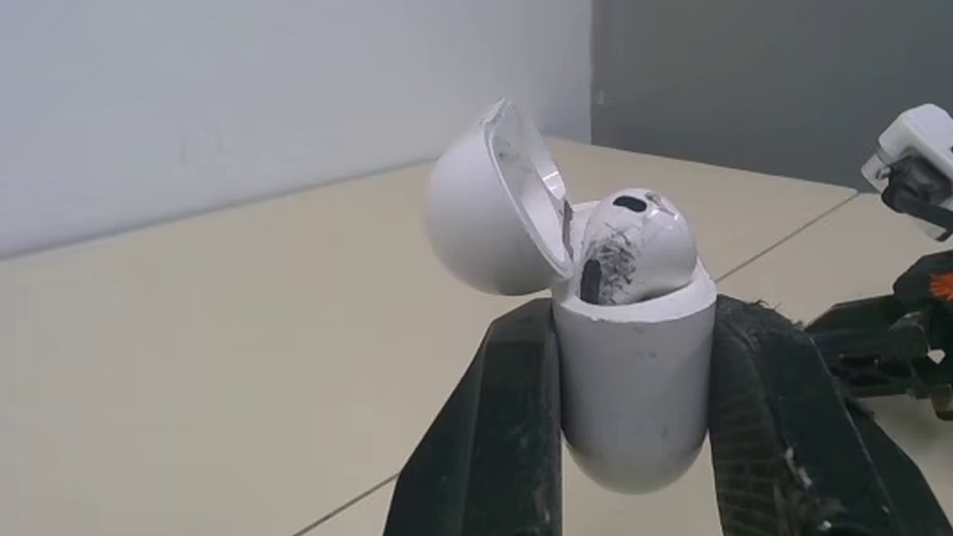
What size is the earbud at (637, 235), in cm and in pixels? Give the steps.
Real size ≈ 1.3 cm
Opposite edges: (637, 189), (637, 302)
Size in pixels = 302 − 189 = 113 px
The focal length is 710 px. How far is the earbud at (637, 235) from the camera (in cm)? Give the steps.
Distance from the camera = focal length × real size / size in pixels = 710 × 1.3 / 113 = 8.2 cm
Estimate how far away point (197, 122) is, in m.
0.590
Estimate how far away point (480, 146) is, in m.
0.079
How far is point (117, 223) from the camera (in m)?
0.562
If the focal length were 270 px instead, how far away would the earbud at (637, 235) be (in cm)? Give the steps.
Distance from the camera = focal length × real size / size in pixels = 270 × 1.3 / 113 = 3.1 cm
